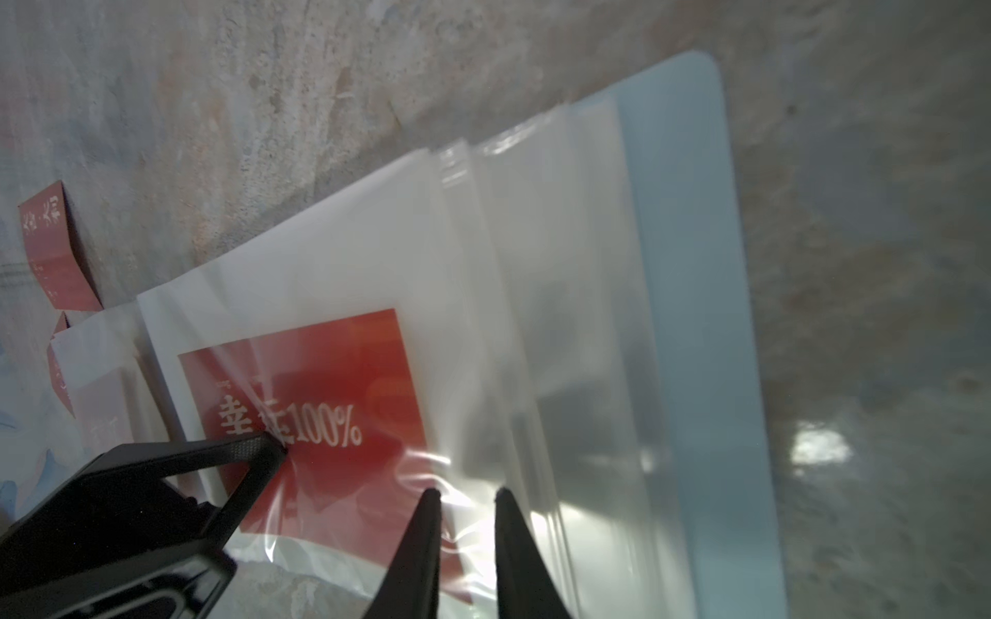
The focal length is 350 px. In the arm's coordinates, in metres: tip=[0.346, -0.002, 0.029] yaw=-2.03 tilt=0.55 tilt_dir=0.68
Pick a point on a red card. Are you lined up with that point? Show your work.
Red card: pixel (74, 299)
Where the gripper would land: (498, 475)
Error right in the image ≈ -0.407 m
Error up in the image ≈ 0.006 m
Image right, in the arm's axes = (cos(yaw), sin(yaw)) = (cos(-2.03), sin(-2.03)) = (-0.443, -0.896)
Image up, in the arm's axes = (-sin(yaw), cos(yaw)) = (0.896, -0.443)
Move = error right · image right + error up · image up = -0.407 · (-0.443, -0.896) + 0.006 · (0.896, -0.443) = (0.186, 0.362) m
New position = tip + move = (0.346, -0.002) + (0.186, 0.362) = (0.532, 0.360) m
Length of the move = √(0.186² + 0.362²) = 0.407 m
Lined up (within 0.02 m)? 0.407 ≥ 0.02, so no
